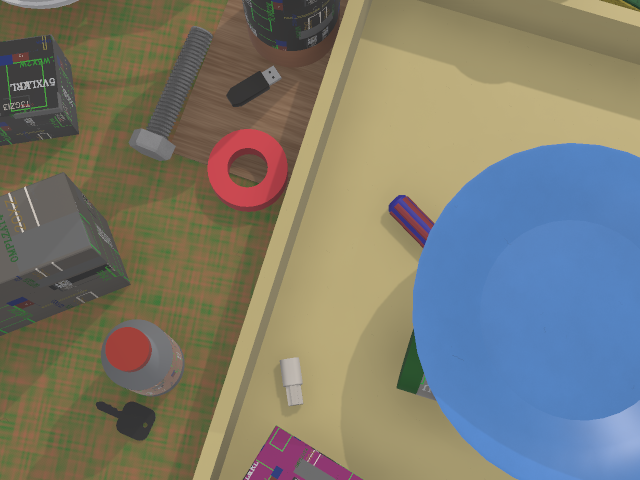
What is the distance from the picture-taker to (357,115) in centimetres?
98.5

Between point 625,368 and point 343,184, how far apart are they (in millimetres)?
261

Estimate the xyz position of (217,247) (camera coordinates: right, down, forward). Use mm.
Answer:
(-82, 6, 970)

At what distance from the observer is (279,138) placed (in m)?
0.98

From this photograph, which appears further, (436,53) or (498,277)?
(436,53)

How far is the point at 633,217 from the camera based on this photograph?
90.8cm

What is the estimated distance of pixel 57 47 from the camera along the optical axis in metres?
0.95

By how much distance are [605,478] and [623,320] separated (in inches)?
4.63

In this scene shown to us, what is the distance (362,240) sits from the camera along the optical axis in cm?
96.6

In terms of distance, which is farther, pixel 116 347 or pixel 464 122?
pixel 464 122

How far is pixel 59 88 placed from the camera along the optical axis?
0.93 meters

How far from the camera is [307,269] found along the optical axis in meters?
0.96

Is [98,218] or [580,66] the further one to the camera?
[580,66]

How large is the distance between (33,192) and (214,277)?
0.646 feet

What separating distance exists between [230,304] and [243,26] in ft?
0.76

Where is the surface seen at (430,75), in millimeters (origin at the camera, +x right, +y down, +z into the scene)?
(90, -134, 991)

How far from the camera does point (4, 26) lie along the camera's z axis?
1.01m

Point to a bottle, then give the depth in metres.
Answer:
(142,358), 0.830 metres
